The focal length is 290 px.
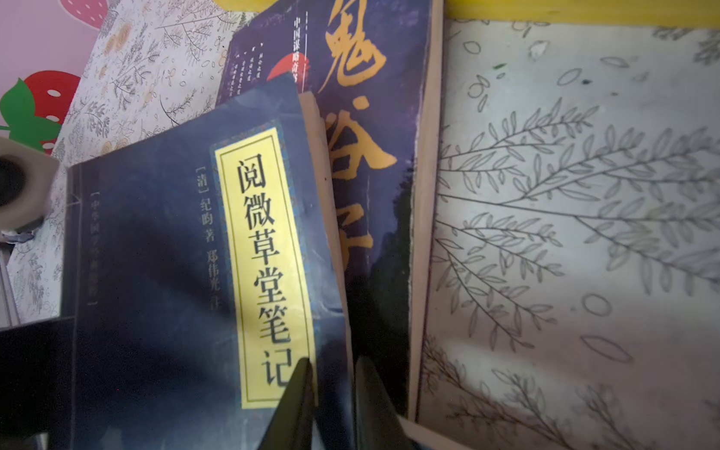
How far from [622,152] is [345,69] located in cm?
10.3

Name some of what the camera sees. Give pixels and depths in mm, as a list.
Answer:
- yellow label (269, 269): 103 mm

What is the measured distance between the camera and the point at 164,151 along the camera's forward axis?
12.0 centimetres

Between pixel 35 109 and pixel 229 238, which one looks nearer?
pixel 229 238

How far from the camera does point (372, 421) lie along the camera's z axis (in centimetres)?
7.0

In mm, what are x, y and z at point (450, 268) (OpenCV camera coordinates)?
(34, 15, 115)

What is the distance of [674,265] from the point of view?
89 millimetres

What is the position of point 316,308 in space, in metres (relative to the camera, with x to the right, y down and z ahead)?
(-0.015, 0.026, 0.097)

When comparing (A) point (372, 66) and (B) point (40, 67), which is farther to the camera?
(B) point (40, 67)

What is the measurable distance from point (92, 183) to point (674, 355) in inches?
8.94

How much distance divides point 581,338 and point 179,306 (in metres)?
0.140

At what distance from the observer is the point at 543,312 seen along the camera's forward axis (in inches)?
3.94

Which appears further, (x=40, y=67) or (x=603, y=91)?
(x=40, y=67)

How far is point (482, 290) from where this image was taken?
109mm

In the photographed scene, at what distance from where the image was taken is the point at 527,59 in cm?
11.5

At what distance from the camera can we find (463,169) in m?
0.119

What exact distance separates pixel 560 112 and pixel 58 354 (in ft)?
0.752

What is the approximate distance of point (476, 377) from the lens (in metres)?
0.105
